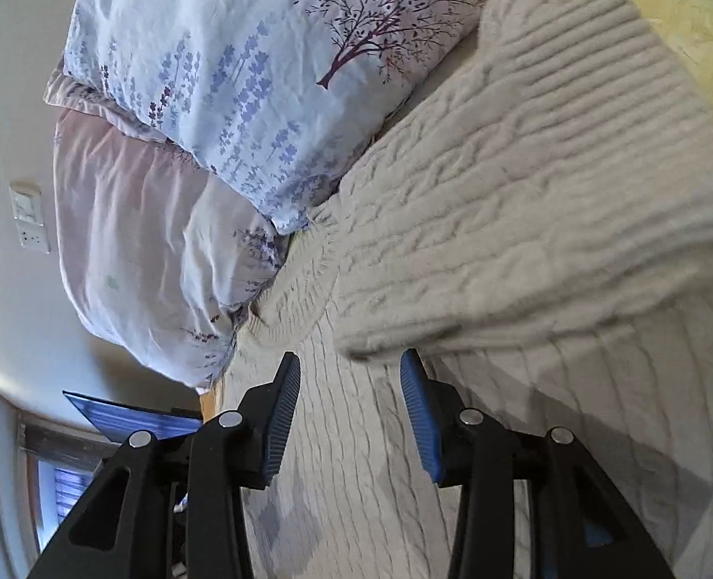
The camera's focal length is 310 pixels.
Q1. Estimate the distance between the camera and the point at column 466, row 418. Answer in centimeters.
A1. ~7.7 cm.

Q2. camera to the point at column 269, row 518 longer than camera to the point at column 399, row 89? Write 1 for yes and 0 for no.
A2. 1

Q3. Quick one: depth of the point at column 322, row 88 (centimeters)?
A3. ~15.9 cm.

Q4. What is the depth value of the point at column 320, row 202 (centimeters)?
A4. ~24.5 cm.

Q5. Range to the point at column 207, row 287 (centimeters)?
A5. ~35.2 cm.

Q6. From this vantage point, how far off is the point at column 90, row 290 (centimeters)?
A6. ~32.7 cm.

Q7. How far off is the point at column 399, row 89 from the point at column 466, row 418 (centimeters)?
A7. ~17.8 cm.

